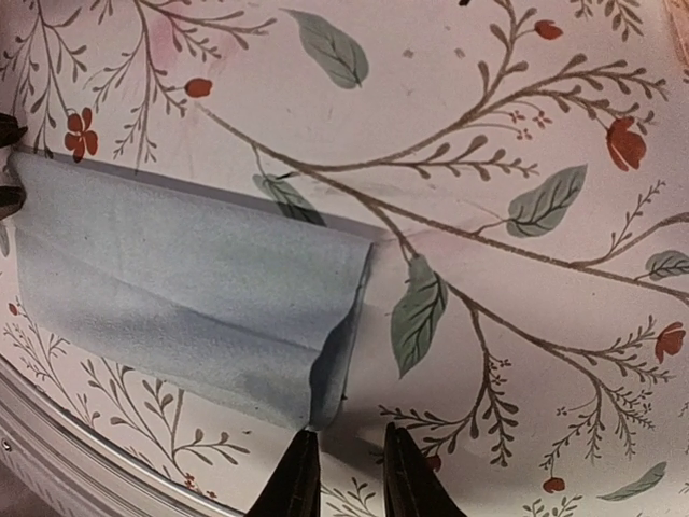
the cloth near [184, 292] camera range: 9 cm
the spot at pixel [125, 111] camera depth: 9 cm
depth reading for the spot at pixel [129, 457]: 12 cm
